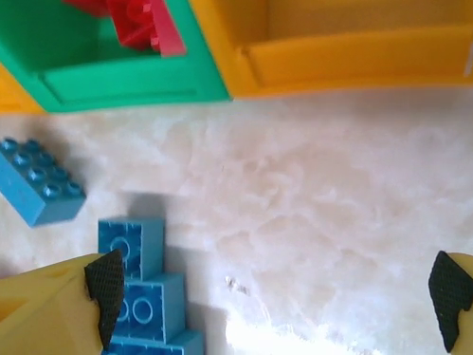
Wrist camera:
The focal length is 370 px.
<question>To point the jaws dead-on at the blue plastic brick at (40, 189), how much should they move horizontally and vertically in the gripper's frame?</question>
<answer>Left 143 mm / down 58 mm.</answer>
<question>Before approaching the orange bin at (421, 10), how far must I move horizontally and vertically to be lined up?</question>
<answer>Right 74 mm / up 46 mm.</answer>
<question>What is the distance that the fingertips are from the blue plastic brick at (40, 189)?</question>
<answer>Around 195 mm.</answer>
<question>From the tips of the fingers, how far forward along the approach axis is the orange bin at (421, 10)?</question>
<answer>Around 124 mm.</answer>
